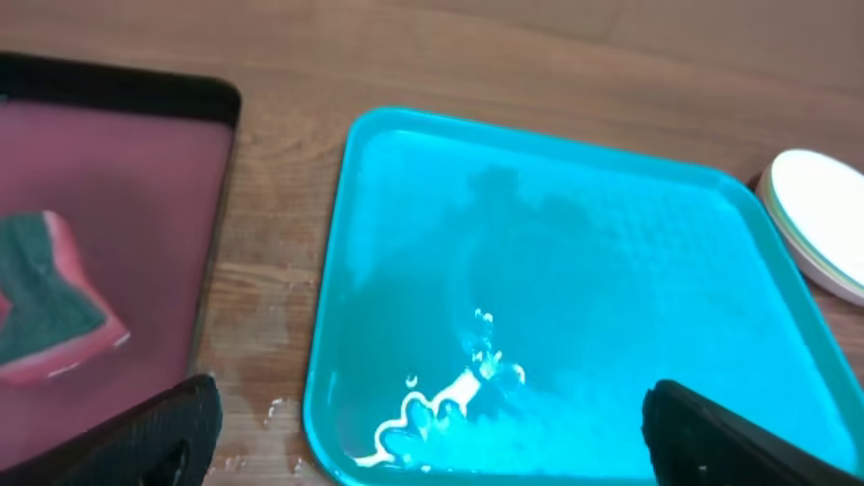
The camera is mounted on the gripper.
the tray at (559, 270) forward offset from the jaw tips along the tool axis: 233 millimeters
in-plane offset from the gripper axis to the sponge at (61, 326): 188 millimeters to the left, 61 millimeters down
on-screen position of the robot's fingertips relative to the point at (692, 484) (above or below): above
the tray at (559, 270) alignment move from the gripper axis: 99 millimeters to the right, 99 millimeters down
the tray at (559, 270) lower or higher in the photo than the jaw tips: higher
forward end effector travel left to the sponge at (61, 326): 108 millimeters
